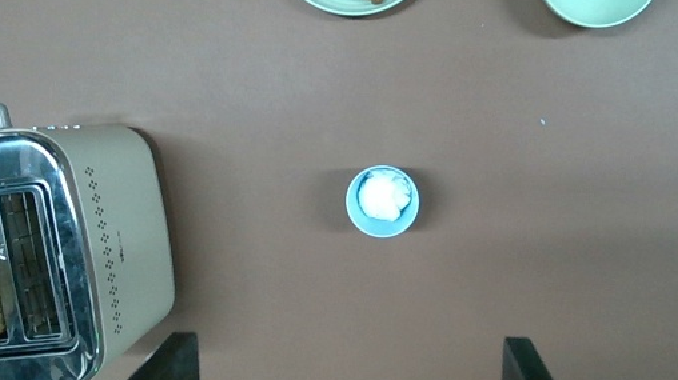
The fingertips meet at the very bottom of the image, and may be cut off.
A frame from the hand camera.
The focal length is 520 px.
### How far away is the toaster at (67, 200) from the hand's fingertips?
It's 0.408 metres.

